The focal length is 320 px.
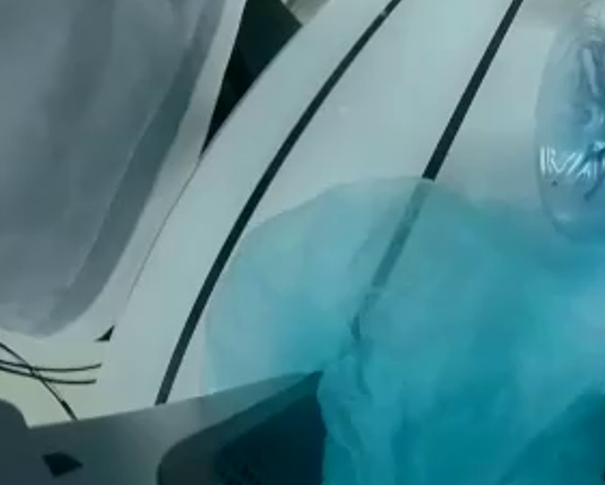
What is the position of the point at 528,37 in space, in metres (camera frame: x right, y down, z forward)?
(0.113, -0.116, 0.129)

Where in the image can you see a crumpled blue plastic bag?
(476, 341)

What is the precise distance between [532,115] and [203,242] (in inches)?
7.28

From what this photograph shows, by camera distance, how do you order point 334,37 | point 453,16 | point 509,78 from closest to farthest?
point 509,78
point 453,16
point 334,37

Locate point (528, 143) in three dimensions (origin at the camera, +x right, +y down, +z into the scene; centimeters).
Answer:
(9.6, -4.5, 11.6)

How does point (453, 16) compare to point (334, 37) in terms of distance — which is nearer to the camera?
point (453, 16)

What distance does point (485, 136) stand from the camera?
0.127 meters

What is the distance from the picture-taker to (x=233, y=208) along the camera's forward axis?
0.623 feet

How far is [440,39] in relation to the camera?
0.154 metres

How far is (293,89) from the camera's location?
0.640ft

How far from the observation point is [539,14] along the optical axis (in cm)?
13.0

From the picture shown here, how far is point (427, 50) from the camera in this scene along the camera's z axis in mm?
156

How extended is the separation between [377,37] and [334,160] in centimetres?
8.7

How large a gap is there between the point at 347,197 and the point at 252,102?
0.104 meters

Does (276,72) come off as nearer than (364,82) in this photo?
No

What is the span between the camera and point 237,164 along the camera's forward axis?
198 mm

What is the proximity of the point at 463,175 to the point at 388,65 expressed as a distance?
0.274 ft

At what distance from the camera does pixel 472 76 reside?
13.9cm
